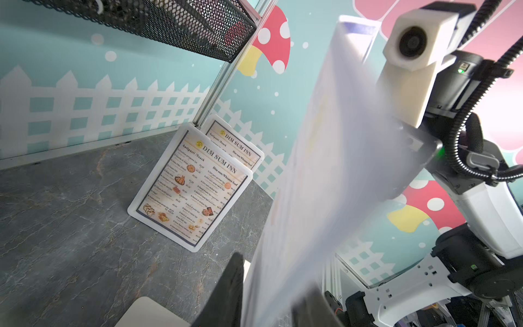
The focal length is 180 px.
Question: If the image is covered over from the top downward, is the menu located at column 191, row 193 hidden before the fence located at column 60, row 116?
Answer: no

Question: Putting the fence and the menu in a lunchbox without changing their sideways order in the image, on which side does the menu end up: right or left?
Answer: right

Question: Sweeping the menu away from the fence means moving it which way in the image, left or right?
Answer: right

Question: Viewing this photo on a small screen that starts at the top and scrolls down, which of the fence or the menu comes into view last?
Answer: the menu

